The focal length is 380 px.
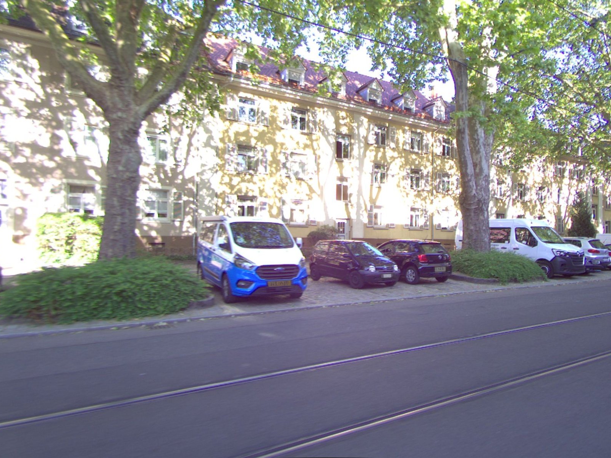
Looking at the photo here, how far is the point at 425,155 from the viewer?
97.5ft

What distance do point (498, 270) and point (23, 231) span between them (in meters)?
20.3

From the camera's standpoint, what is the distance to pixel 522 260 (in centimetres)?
1366

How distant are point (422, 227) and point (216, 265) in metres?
23.2

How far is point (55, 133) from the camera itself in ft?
60.8

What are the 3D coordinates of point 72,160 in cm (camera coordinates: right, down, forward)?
(-1115, -313, 1881)

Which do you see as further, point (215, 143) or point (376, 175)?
point (376, 175)

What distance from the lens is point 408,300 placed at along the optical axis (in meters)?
9.19

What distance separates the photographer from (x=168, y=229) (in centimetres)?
2074

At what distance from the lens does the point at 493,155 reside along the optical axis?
109 ft

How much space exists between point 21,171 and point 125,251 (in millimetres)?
12716

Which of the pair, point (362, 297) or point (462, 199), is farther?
point (462, 199)

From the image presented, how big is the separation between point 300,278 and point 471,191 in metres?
8.62

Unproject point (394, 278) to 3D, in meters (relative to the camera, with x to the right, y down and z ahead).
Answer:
(2.95, 1.56, 12.22)

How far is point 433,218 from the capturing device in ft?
98.7

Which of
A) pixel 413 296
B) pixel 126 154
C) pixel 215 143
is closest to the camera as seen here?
pixel 126 154

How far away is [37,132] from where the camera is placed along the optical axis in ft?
59.8

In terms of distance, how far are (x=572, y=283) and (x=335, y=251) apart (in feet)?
26.9

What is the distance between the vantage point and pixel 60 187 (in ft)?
60.9

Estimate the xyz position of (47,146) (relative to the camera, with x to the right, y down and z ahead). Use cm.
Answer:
(-1198, -370, 1838)

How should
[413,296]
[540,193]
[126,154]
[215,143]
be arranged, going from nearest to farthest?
[126,154] → [413,296] → [215,143] → [540,193]

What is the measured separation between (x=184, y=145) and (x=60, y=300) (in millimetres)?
15258
